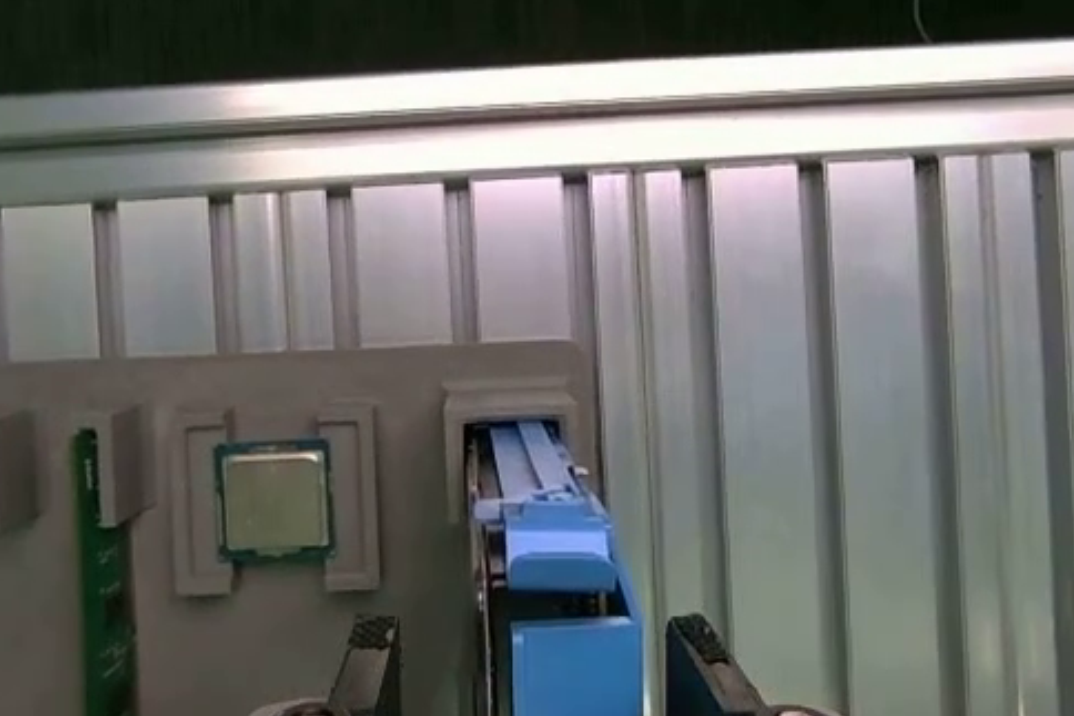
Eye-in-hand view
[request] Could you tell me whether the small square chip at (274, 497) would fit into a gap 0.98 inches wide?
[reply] No.
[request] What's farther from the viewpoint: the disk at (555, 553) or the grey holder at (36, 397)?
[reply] grey holder
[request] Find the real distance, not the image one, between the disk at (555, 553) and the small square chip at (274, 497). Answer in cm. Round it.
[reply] 16
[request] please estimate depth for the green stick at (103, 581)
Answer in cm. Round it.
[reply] 27
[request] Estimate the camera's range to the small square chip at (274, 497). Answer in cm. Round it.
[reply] 27
